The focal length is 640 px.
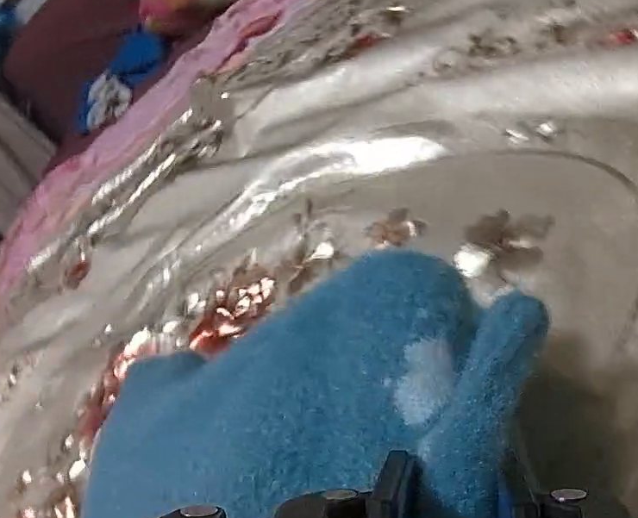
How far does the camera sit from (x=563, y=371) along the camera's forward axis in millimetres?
219

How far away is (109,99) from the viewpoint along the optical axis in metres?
1.718

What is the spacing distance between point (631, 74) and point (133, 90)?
1629 mm

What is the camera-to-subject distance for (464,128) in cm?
36.6

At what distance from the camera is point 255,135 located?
0.541 metres

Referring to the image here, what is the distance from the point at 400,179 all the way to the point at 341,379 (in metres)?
0.232

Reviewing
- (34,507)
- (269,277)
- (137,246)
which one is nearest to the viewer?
(269,277)

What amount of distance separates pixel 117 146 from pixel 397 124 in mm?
731

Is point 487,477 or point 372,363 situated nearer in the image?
point 487,477

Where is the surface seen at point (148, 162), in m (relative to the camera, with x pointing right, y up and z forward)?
(-0.211, 0.118, 0.766)

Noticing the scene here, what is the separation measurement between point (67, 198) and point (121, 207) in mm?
403

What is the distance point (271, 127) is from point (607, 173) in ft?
1.045

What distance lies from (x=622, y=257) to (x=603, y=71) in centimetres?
13.8

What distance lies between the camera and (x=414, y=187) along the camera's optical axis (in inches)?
14.32

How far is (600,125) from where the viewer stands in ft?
0.967

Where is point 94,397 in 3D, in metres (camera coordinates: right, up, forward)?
(-0.187, -0.107, 0.495)

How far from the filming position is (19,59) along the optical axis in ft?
6.894

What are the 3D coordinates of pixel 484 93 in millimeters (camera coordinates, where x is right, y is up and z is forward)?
(98, 102, 375)

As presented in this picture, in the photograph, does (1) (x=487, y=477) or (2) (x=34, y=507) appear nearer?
(1) (x=487, y=477)

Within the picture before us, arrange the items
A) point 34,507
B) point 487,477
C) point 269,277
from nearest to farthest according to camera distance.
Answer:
point 487,477, point 269,277, point 34,507

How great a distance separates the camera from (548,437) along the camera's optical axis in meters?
0.205

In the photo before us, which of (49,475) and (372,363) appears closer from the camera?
(372,363)

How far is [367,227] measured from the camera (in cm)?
36.9
